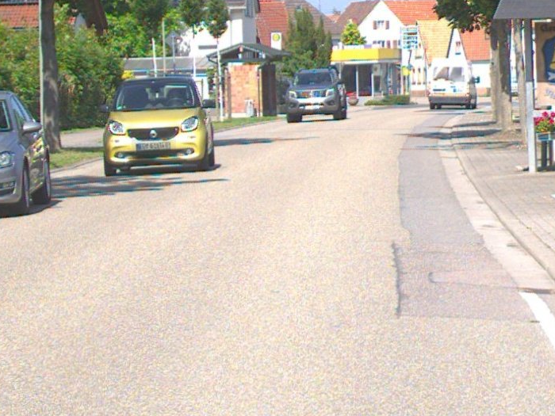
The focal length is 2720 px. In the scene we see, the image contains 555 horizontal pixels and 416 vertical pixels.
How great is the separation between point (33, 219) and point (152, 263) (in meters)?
7.85

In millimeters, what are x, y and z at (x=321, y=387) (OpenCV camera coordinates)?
(216, 876, 13386)

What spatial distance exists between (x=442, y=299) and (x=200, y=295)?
66.6 inches

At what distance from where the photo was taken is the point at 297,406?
1255 cm

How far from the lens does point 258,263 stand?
853 inches

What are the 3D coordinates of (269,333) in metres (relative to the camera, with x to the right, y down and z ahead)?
(-0.05, 0.73, 15.99)

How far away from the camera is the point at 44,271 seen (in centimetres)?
2160

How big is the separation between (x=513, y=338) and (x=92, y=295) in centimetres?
410

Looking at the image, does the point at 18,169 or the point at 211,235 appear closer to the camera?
the point at 211,235

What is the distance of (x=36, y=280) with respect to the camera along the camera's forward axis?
20665mm

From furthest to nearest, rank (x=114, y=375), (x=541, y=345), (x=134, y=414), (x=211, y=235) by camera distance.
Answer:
(x=211, y=235) > (x=541, y=345) > (x=114, y=375) > (x=134, y=414)

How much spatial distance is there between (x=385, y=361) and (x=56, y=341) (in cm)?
217

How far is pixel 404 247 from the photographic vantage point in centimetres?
2358

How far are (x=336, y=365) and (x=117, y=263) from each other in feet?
26.6

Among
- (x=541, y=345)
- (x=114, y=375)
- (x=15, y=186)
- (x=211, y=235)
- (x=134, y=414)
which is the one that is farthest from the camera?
(x=15, y=186)

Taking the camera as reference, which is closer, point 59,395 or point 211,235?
point 59,395

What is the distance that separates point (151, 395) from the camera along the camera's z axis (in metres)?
13.0

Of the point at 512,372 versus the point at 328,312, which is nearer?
the point at 512,372

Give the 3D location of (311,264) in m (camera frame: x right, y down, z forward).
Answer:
(0.27, 0.44, 21.66)

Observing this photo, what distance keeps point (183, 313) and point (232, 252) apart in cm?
568

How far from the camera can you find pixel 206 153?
43.3m

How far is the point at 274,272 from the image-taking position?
818 inches

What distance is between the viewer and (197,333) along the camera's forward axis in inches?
636
